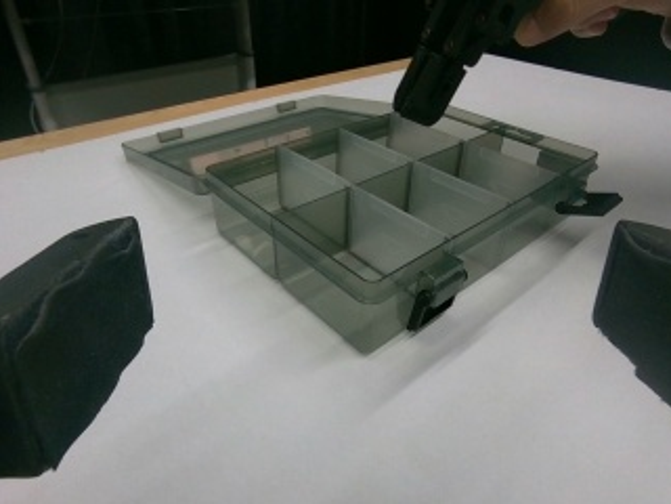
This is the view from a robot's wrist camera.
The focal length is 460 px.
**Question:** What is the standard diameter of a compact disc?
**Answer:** 12 centimetres

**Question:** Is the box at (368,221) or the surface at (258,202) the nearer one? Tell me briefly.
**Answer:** The closer one is the box at (368,221).

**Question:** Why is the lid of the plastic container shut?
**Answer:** It is not shut; the lid is open.

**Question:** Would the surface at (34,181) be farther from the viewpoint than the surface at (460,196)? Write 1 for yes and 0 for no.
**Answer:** 1

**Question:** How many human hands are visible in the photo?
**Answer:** One hand

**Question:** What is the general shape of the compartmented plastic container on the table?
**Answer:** Rectangular

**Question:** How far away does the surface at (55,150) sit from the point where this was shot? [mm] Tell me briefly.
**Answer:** Around 361 mm.

